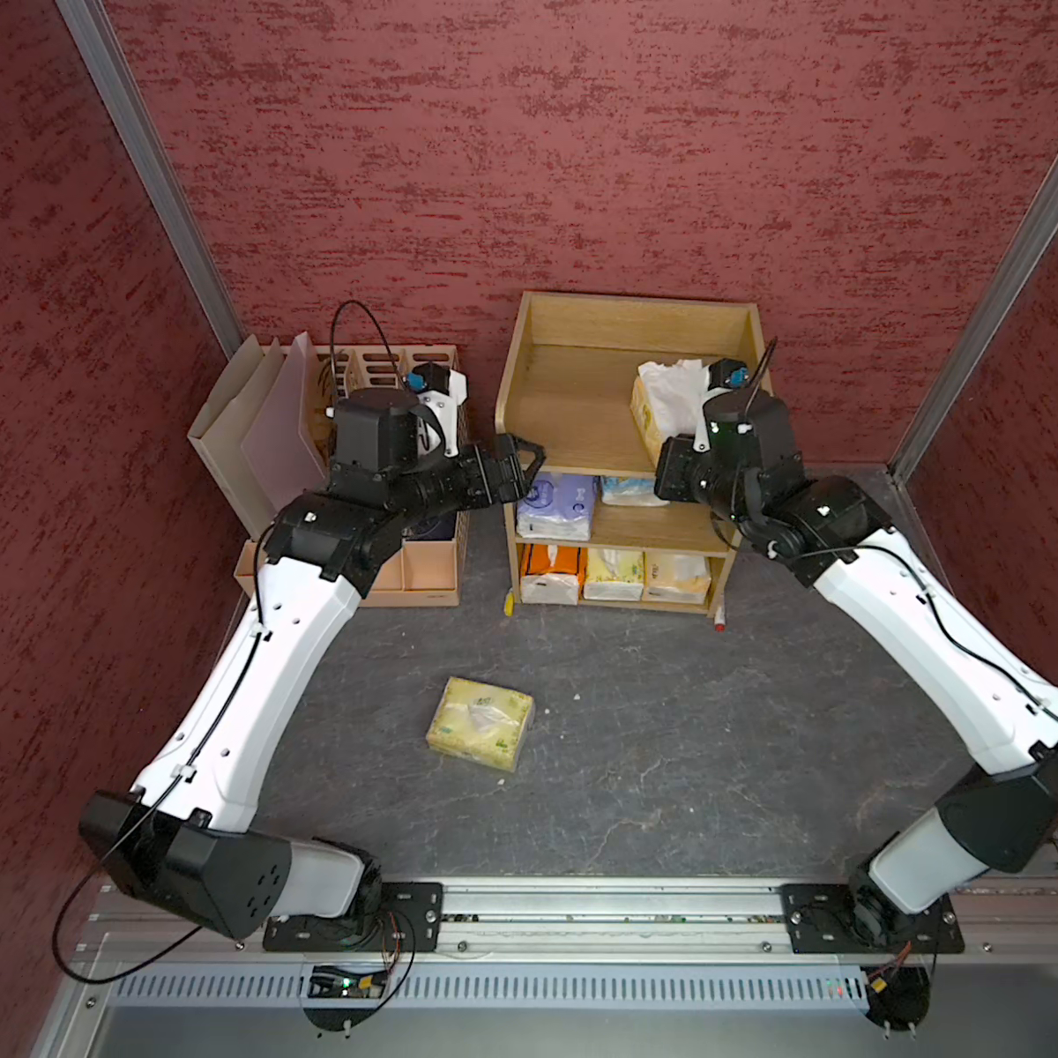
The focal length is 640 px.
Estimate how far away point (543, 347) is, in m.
0.935
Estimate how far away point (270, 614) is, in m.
0.453
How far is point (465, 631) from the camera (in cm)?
100.6
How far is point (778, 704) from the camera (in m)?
0.937
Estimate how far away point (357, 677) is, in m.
0.954
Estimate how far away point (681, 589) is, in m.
0.989
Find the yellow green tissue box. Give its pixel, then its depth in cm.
(467, 715), 85.6 cm
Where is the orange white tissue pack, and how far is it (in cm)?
(555, 575), 96.9 cm
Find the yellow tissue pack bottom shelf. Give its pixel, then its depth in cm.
(613, 575), 98.0 cm
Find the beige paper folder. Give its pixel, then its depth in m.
(245, 392), 0.893 m
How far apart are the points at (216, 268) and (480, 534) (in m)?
0.575
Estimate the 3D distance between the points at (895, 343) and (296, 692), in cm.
105.0
